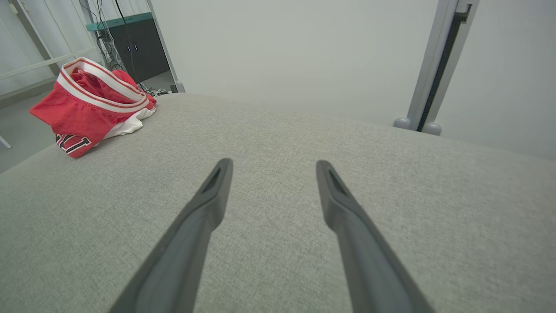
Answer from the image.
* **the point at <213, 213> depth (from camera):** 8 cm
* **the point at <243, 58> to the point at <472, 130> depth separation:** 26 cm
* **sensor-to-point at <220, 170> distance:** 10 cm
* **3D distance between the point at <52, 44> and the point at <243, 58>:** 284 cm
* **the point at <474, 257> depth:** 15 cm
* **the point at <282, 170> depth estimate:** 25 cm
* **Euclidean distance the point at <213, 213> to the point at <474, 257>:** 20 cm
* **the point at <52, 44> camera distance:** 215 cm
